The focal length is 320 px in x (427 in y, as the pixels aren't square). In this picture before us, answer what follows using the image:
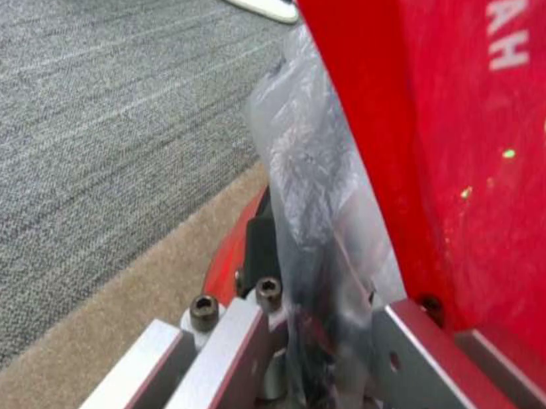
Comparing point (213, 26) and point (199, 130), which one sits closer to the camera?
point (199, 130)

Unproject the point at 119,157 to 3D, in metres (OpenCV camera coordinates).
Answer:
(-0.221, -0.050, 0.455)

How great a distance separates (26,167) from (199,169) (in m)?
0.225

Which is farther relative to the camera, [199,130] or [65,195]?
[199,130]

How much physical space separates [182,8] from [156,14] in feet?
0.216

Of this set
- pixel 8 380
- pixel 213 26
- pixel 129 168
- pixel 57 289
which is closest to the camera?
pixel 8 380

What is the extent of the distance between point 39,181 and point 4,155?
50mm

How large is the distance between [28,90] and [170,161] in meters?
0.213

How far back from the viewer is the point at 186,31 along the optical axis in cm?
65.1

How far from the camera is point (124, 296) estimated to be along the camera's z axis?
36.8 centimetres

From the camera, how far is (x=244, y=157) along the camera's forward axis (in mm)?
549

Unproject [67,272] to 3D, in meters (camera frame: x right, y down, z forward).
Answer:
(-0.235, 0.059, 0.357)

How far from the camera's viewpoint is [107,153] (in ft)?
1.475

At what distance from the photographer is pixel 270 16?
2.620 ft

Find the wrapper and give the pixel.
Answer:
(476, 138)

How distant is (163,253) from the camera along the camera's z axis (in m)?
0.411

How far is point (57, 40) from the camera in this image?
1.677ft

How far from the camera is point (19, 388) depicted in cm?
29.3
